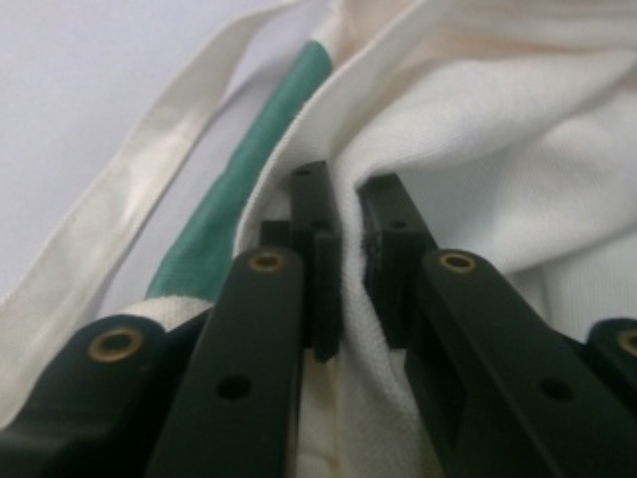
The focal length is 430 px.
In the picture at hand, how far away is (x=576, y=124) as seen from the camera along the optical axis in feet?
0.458

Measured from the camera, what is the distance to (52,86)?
0.640ft

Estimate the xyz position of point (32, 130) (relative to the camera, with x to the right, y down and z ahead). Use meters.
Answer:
(-0.125, -0.047, 0.185)

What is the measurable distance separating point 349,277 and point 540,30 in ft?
0.374

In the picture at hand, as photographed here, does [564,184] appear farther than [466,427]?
Yes

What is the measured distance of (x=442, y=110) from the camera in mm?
114

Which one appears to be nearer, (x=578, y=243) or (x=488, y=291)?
(x=488, y=291)

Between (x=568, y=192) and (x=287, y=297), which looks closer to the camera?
(x=287, y=297)

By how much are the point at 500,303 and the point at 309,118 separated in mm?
70

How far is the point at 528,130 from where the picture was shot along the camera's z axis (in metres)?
0.129

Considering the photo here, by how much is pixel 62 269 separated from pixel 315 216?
0.104m

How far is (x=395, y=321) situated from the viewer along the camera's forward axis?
0.088 metres

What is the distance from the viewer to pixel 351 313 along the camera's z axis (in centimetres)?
8.8

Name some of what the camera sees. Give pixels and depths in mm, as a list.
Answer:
- white cloth bag (522, 158): 135 mm
- cream strap (84, 259): 150 mm

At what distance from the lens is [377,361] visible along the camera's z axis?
0.279ft

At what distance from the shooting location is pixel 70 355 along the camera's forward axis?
0.199 ft

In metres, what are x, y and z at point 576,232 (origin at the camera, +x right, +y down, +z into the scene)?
(0.080, -0.002, 0.135)

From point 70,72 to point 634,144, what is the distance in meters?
0.231
